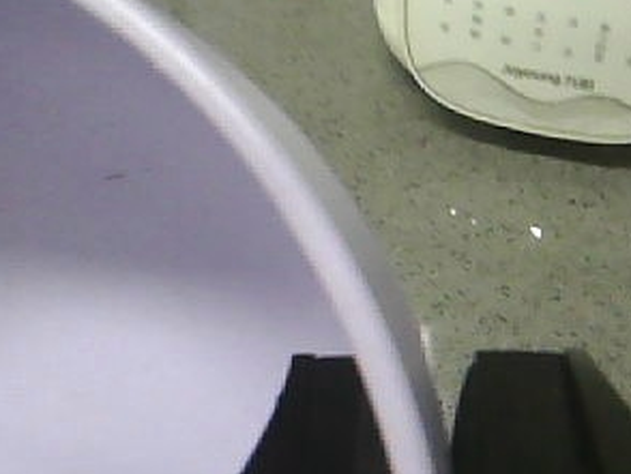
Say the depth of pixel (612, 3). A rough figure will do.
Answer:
18 inches
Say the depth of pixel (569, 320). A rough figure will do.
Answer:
19 inches
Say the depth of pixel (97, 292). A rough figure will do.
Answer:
6 inches
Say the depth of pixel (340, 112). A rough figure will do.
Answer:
23 inches
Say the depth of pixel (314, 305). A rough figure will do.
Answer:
5 inches
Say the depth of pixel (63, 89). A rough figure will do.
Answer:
5 inches
